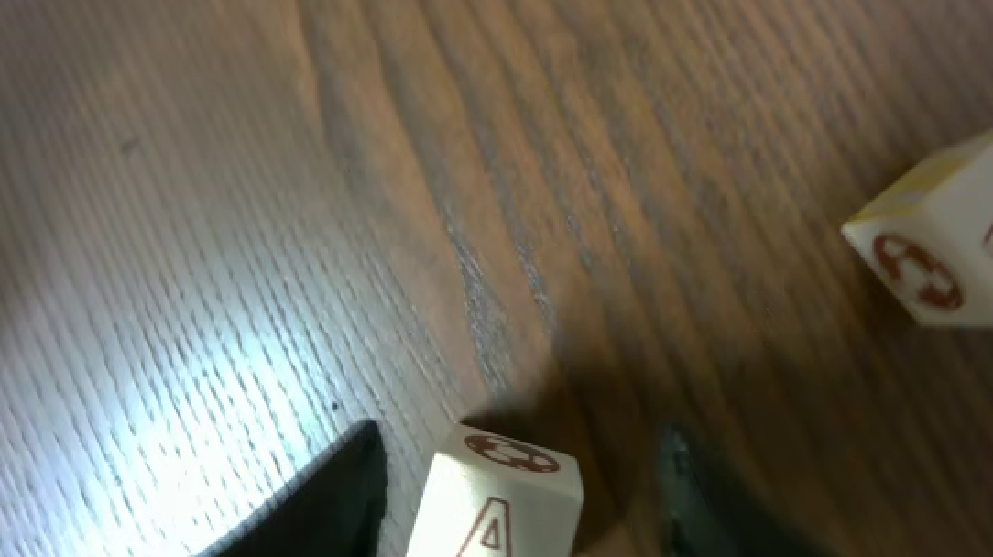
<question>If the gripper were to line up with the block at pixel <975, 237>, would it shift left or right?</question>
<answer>right</answer>
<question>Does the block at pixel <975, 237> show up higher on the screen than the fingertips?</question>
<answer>yes</answer>
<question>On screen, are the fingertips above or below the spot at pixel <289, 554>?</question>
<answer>above</answer>
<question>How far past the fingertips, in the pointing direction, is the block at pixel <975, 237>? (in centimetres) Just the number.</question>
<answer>3.5</answer>
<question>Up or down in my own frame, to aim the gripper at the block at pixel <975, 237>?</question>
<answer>up</answer>
